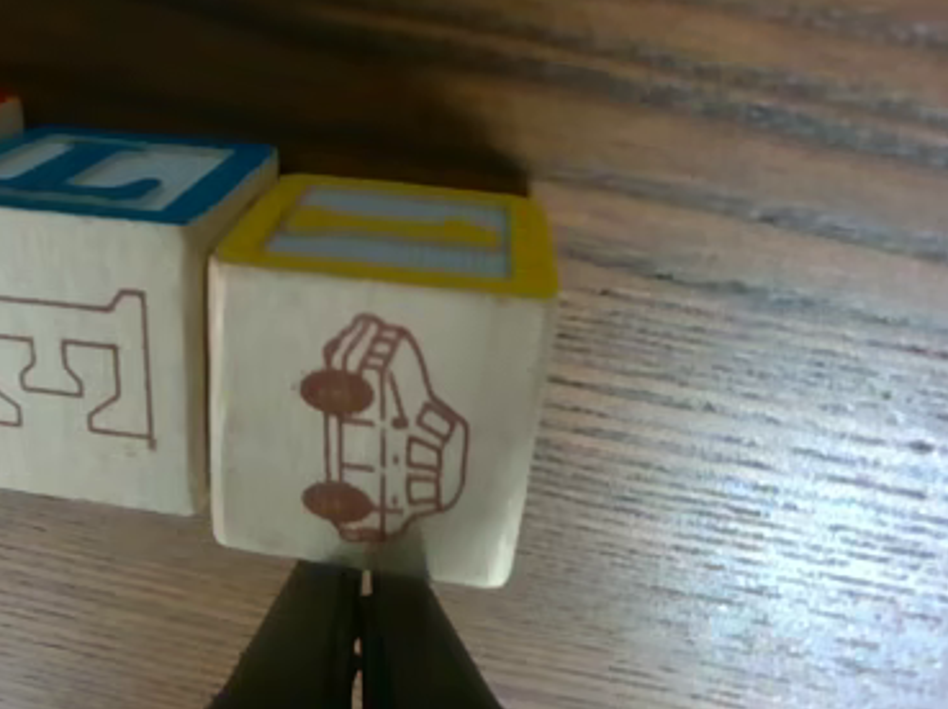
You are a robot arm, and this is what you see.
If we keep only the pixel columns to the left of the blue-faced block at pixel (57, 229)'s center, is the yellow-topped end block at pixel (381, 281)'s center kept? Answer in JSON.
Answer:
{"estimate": "no"}
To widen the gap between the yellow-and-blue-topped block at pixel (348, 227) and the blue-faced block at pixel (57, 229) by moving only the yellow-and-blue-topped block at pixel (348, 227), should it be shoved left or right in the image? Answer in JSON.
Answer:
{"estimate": "right"}
